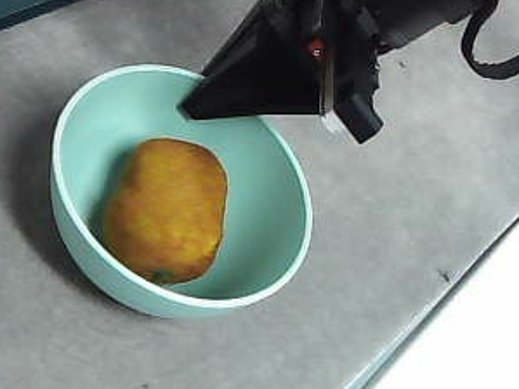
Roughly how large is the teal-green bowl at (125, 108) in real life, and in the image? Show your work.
Physical size ~ 11.7 cm
Edge pixels: (58, 121), (289, 277)
Apparent size = sqrt((289 - 58)**2 + (277 - 121)**2) = 279 px
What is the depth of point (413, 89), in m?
0.53
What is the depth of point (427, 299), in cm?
45.0
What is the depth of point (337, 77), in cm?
33.2
